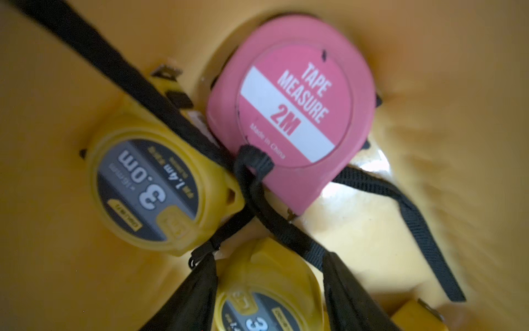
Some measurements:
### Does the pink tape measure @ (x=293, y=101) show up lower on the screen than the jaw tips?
No.

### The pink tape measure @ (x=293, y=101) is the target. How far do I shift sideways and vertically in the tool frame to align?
0.9 centimetres to the right, then 7.6 centimetres up.

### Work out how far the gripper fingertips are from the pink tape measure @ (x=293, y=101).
Approximately 7.6 centimetres.

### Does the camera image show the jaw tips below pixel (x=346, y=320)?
No.

